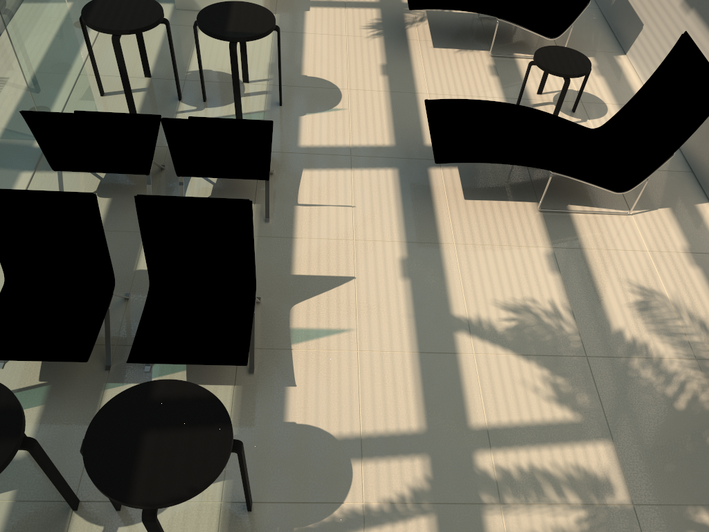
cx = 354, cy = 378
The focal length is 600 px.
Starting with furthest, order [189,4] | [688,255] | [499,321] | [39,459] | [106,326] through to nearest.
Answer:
1. [189,4]
2. [688,255]
3. [499,321]
4. [106,326]
5. [39,459]

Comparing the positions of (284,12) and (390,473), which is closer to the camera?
(390,473)

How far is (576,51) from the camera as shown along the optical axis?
233 inches

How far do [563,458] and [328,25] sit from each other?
18.9 ft

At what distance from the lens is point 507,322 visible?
14.6 feet

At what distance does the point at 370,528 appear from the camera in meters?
3.46

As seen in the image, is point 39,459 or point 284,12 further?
point 284,12

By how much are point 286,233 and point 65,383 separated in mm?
2018

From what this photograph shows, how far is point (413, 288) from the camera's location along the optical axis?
181 inches

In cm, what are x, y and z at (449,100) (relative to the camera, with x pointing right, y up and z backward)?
(83, 245, -533)

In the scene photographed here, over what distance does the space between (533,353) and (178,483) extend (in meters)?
2.69

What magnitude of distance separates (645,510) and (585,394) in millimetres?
854

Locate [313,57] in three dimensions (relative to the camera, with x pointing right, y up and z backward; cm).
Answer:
(-44, 346, -650)

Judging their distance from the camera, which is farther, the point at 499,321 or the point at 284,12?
the point at 284,12

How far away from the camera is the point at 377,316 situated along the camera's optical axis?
173 inches

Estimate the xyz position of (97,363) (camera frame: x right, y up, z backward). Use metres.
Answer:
(-1.70, 0.10, -3.98)

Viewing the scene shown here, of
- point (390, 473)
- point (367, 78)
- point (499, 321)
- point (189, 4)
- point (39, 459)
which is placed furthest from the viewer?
point (189, 4)

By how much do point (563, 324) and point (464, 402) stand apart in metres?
1.10

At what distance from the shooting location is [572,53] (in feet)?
19.3

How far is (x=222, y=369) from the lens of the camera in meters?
4.03

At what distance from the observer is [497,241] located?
16.3 ft

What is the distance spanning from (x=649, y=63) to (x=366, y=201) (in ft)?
13.0

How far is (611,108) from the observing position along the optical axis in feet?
20.8
